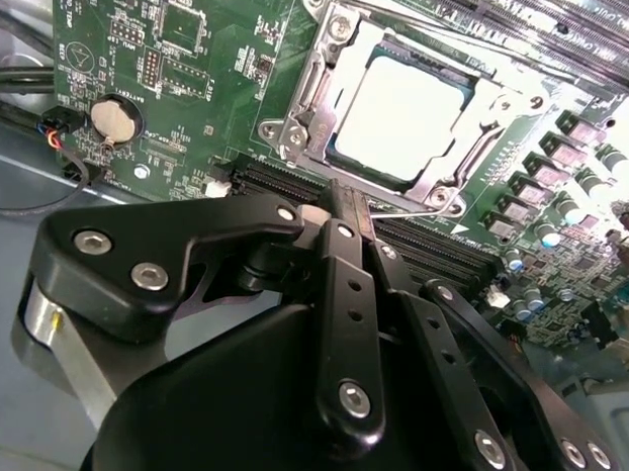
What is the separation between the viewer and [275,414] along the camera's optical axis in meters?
0.064

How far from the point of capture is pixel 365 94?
156 mm

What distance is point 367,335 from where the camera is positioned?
79 mm

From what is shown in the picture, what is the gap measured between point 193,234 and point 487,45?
0.127 m

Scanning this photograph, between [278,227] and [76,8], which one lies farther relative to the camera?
[76,8]

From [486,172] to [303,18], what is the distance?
101 millimetres

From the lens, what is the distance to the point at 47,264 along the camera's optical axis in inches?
2.69

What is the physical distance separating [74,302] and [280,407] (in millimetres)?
40

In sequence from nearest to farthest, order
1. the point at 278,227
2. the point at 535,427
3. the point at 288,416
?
the point at 288,416
the point at 535,427
the point at 278,227

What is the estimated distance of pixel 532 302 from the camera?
8.30 inches

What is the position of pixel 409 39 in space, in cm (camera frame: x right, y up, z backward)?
(3.4, 7.0, -14.3)

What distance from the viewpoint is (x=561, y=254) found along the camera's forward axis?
0.656 feet

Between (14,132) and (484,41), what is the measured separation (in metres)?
0.229

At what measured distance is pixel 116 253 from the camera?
7.3 centimetres

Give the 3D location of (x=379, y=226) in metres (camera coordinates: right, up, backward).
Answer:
(0.032, 0.004, -0.201)

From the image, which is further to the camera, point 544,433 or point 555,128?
point 555,128

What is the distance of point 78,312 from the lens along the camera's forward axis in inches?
2.75

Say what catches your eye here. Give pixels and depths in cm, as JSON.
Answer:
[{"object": "coin battery", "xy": [114, 118], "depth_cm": 17.5}, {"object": "cpu", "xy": [401, 114], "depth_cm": 15.8}, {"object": "motherboard socket", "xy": [313, 88], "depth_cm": 15.8}]
